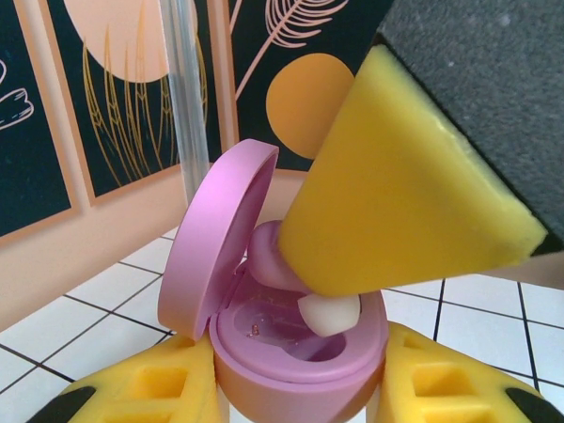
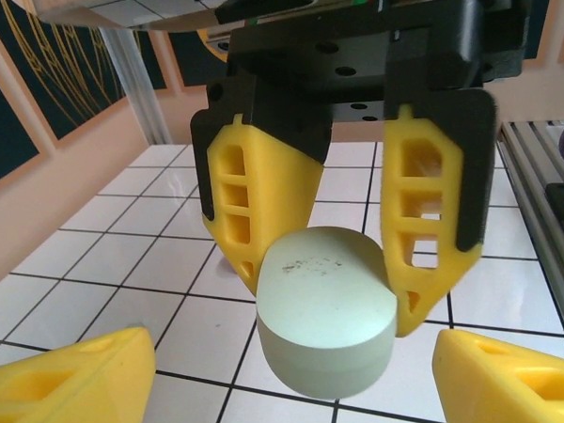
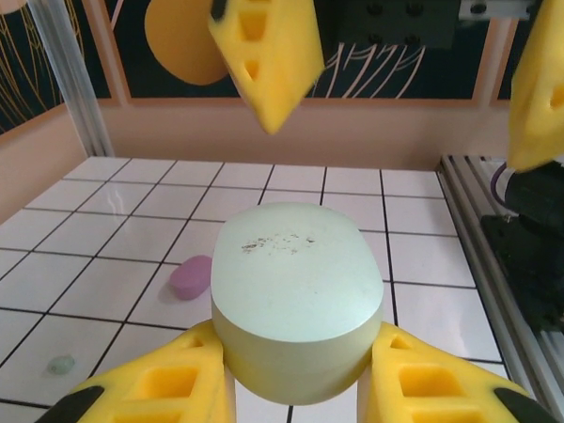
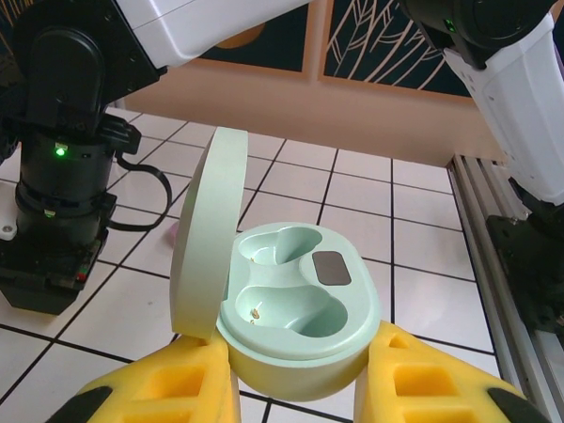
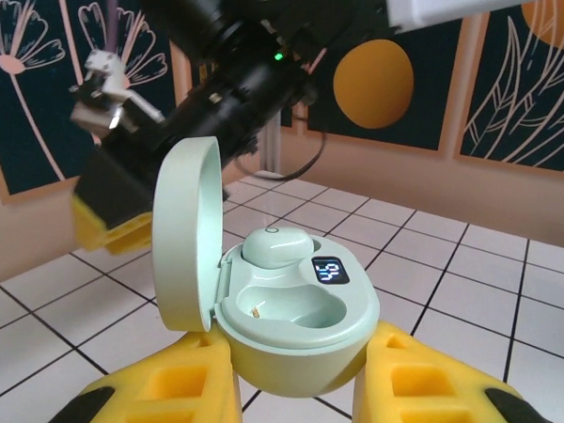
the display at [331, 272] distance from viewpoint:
10.1 cm.
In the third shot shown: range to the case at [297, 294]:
7.6 cm.
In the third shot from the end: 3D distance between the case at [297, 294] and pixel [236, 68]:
7.5 cm.
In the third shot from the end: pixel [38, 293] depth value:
46.1 cm.
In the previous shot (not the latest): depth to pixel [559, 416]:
31.0 cm.
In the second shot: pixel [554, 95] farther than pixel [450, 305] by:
24.4 cm.
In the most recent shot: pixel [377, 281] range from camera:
53.0 cm.
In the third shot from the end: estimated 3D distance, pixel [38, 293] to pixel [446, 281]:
50.4 cm.
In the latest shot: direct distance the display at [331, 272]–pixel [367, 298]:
1.5 cm.
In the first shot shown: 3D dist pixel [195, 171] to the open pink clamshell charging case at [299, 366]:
74.1 cm.
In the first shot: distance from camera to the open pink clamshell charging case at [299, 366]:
6.8 cm.
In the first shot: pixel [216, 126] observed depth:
74.1 cm.
